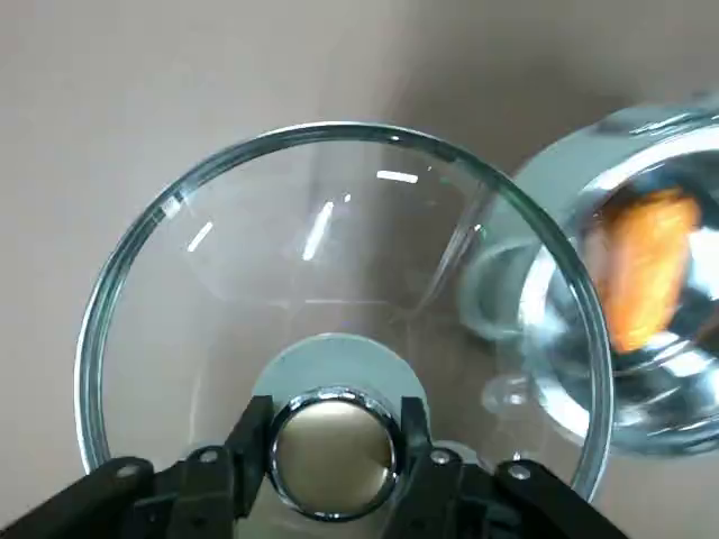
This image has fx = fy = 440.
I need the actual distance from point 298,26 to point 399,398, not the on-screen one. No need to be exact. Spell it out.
thirty-three centimetres
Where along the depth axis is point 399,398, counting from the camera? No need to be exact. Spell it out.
fourteen centimetres
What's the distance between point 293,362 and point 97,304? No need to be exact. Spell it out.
nine centimetres
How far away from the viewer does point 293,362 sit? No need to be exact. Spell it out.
fifteen centimetres
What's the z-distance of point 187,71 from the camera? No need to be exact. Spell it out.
thirty-six centimetres
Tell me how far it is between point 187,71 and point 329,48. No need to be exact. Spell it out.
twelve centimetres
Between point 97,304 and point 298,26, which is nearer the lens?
point 97,304
